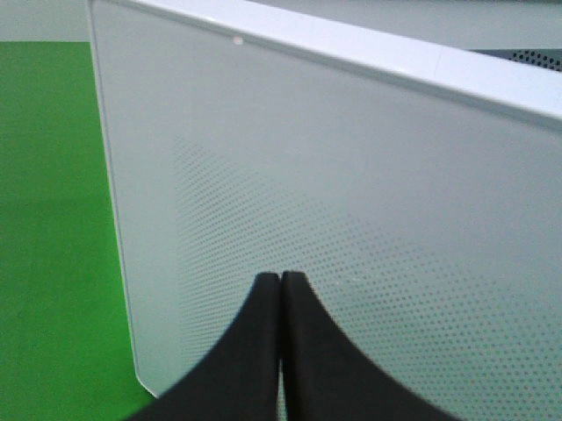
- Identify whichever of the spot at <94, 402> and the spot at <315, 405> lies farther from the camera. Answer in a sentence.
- Depth comparison of the spot at <94, 402> and the spot at <315, 405>: the farther is the spot at <94, 402>.
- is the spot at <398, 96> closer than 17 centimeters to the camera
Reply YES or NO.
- YES
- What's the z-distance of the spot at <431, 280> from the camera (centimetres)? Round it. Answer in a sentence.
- The z-distance from the camera to the spot at <431, 280> is 13 centimeters.
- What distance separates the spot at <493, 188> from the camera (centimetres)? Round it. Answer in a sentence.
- The distance from the camera to the spot at <493, 188> is 11 centimeters.
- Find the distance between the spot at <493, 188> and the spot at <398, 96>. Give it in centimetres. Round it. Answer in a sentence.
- distance from the spot at <493, 188> to the spot at <398, 96> is roughly 3 centimeters
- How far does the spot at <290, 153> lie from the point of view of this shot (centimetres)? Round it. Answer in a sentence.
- The range from the camera to the spot at <290, 153> is 14 centimeters.
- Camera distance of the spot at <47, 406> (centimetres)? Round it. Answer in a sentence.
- In camera coordinates, the spot at <47, 406> has a depth of 29 centimeters.
